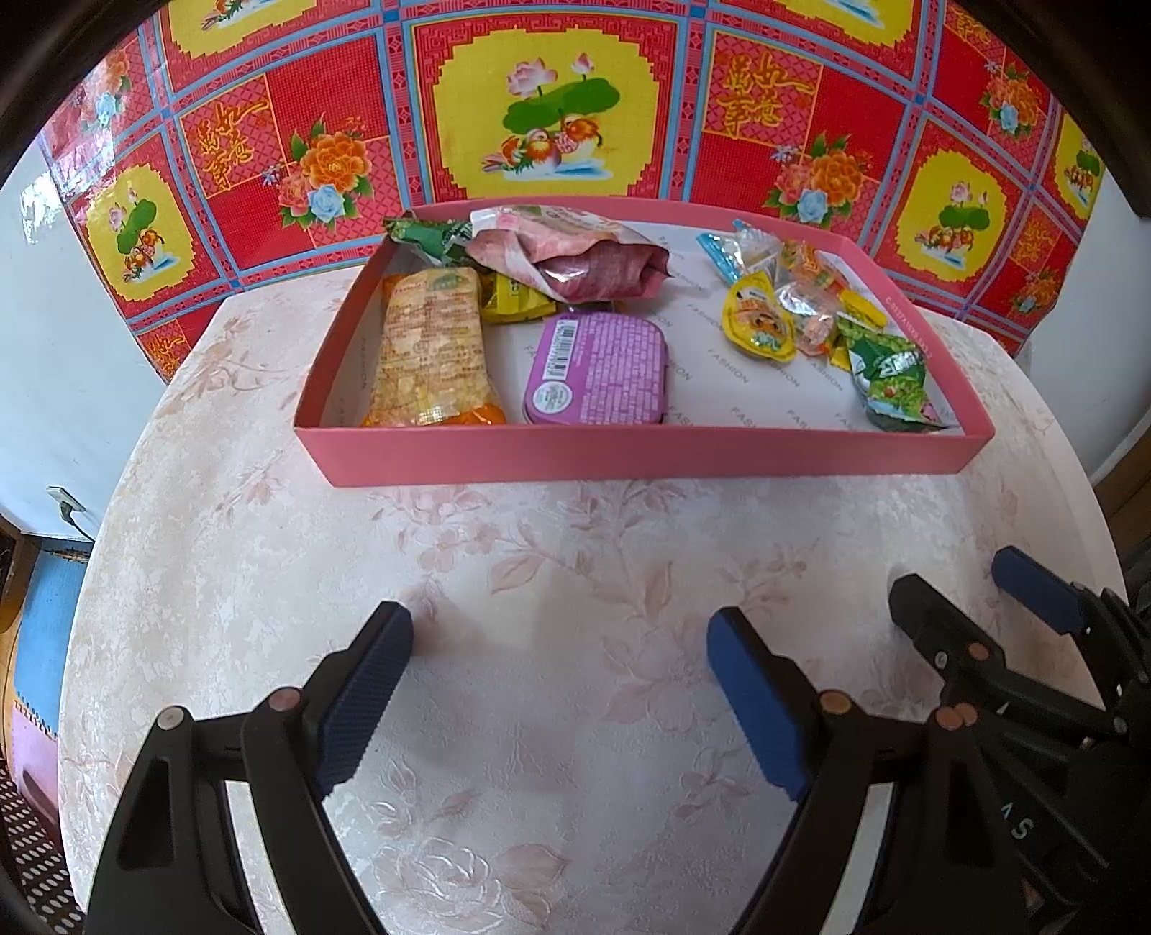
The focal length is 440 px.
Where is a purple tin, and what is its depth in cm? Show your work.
Location: (601, 365)
Opposite edges: (532, 368), (665, 368)
Apparent span = 665 - 532 = 133 px
True span ~ 4.6 cm
Depth = focal length * true span / apparent span = 440 * 4.6 / 133 = 15.2 cm
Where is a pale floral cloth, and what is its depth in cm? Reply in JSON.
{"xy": [557, 771], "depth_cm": 9.8}
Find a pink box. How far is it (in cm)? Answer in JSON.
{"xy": [357, 456], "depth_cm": 12.7}
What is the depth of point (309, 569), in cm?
12.7
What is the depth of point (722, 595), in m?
0.124
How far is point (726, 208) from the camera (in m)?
0.209
